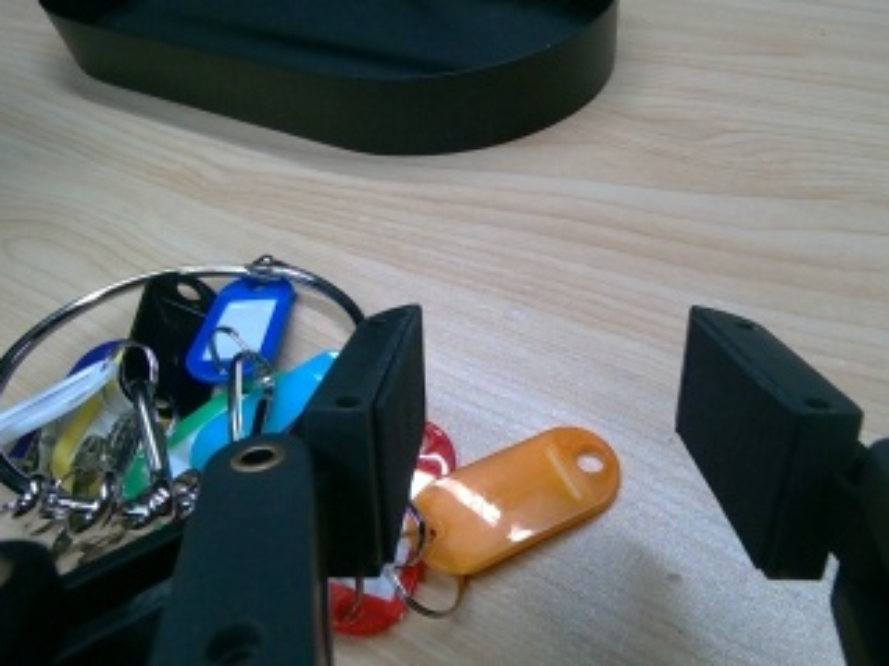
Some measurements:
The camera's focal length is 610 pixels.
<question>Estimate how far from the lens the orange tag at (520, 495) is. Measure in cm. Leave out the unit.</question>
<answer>12.7</answer>
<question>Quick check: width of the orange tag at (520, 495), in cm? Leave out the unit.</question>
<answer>2.1</answer>
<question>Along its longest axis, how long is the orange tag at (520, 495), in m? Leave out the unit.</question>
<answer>0.044</answer>
